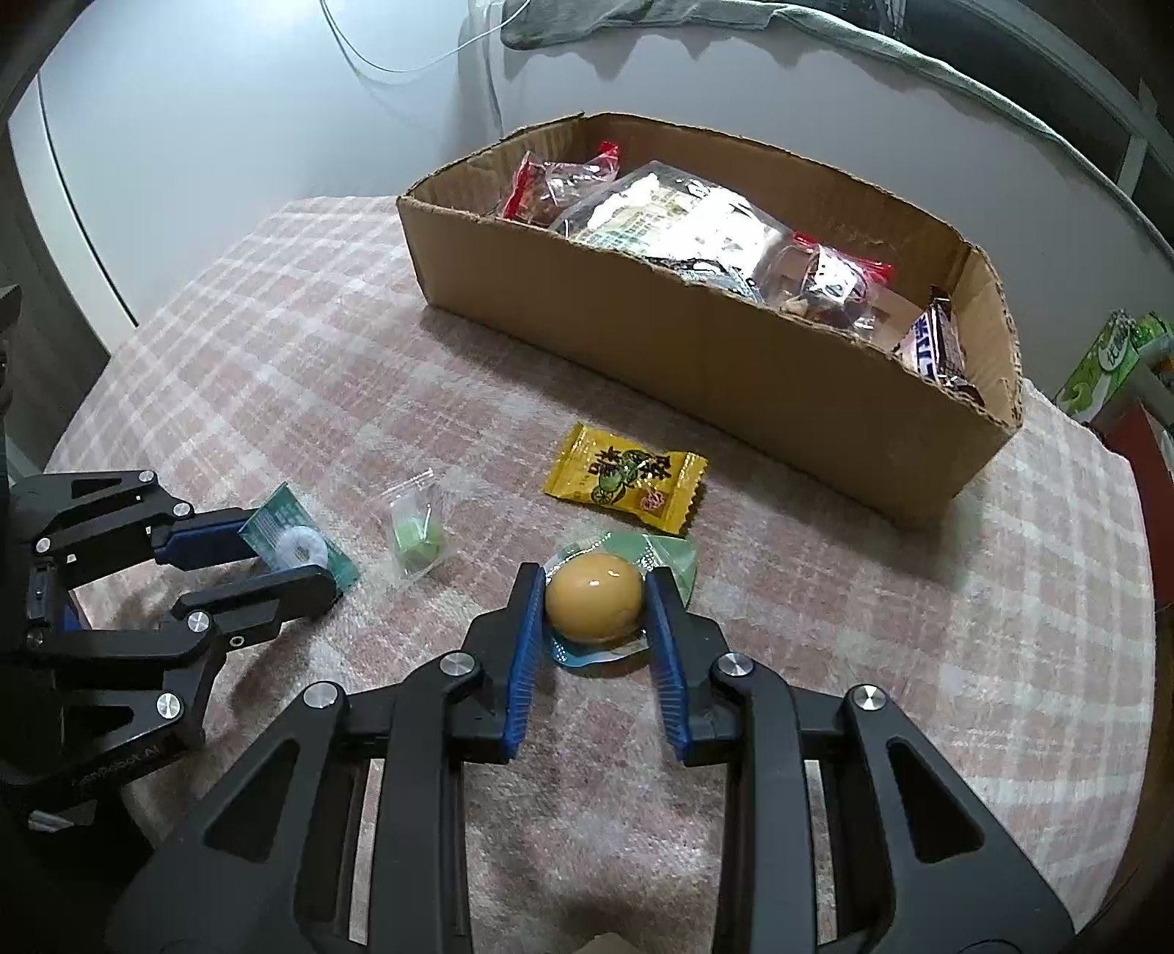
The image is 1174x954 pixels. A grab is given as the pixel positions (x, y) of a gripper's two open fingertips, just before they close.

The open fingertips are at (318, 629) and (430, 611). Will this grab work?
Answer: No

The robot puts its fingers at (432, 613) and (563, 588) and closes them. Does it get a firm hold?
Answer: No

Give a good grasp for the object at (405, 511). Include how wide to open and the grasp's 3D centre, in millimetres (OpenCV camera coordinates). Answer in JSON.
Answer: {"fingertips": [[369, 533], [467, 508]], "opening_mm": 36, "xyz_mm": [-58, 19, 143]}

